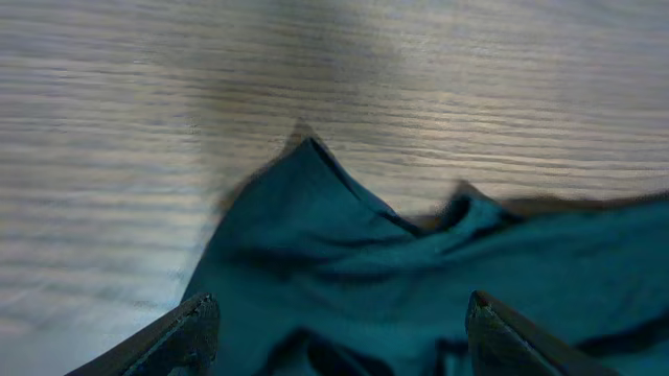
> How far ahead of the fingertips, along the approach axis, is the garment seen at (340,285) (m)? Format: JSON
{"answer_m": 0.086}
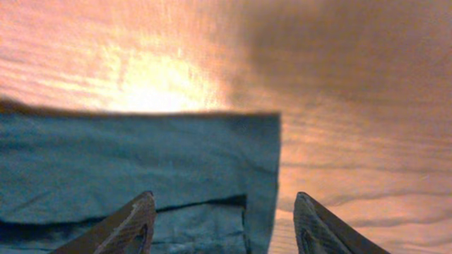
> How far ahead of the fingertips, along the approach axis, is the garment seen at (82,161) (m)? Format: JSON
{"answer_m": 0.077}
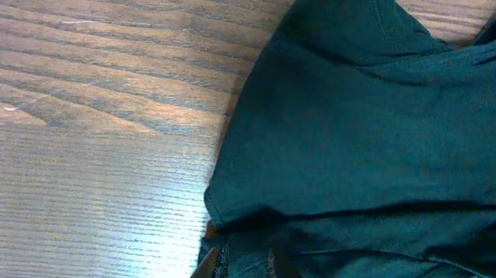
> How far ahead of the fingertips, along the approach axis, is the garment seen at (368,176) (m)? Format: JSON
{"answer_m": 0.099}
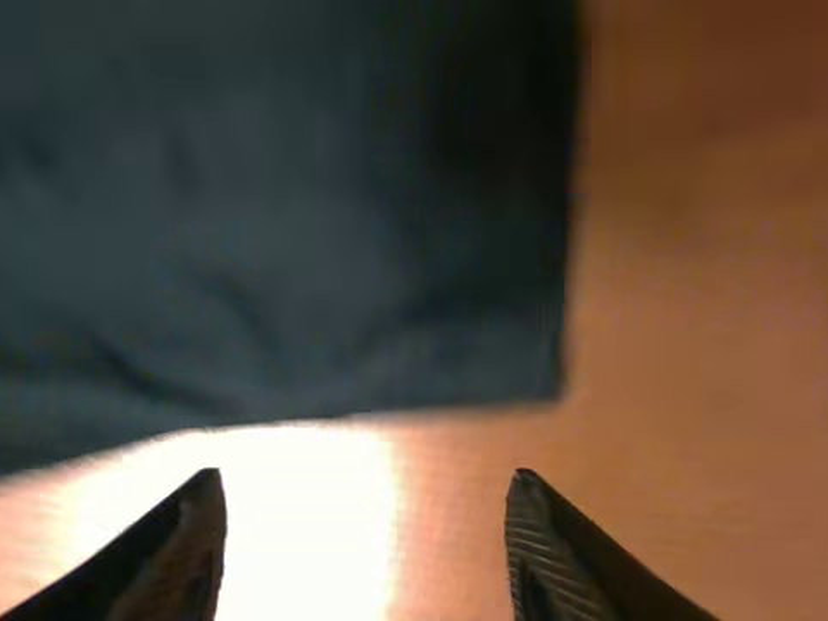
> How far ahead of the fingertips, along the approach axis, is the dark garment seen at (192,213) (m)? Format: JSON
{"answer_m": 0.092}
